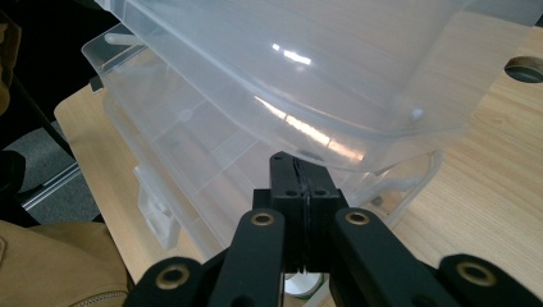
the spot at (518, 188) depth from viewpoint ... 0.272 m
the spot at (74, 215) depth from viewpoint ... 1.146 m
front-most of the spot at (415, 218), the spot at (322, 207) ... the spot at (322, 207)
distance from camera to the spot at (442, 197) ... 0.282 m
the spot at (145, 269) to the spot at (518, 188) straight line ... 0.395 m
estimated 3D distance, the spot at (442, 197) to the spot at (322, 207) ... 0.259 m
